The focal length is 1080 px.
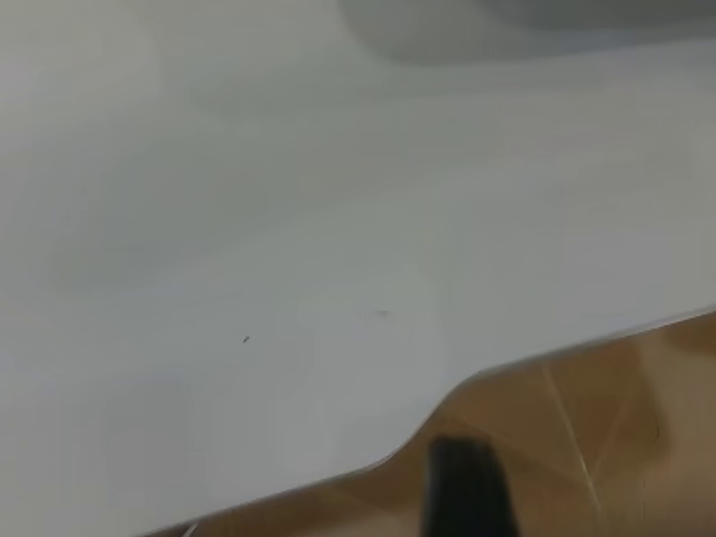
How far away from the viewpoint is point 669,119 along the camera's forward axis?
0.510 metres

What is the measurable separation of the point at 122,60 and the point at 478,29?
0.166 metres

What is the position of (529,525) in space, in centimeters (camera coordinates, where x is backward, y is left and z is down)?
(-132.4, -20.6, 31.1)

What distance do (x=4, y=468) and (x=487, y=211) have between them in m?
0.235

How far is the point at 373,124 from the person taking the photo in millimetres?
496

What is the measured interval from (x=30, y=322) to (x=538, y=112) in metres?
0.247

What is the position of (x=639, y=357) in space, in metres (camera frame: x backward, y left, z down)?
(-1.380, -0.351, 0.112)

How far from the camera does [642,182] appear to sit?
501mm

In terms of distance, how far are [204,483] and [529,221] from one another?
184mm

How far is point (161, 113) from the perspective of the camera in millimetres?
487

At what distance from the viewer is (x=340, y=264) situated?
1.564ft

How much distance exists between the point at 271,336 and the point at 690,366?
3.381 feet

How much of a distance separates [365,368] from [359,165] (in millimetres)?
93

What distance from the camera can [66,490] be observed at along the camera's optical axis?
17.31 inches

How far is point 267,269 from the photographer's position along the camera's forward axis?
47.3 cm

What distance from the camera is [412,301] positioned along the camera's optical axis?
0.476 m

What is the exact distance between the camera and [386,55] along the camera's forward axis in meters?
0.505

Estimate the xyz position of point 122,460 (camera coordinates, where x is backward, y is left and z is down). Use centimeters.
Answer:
(-44.5, 9.7, 8.0)
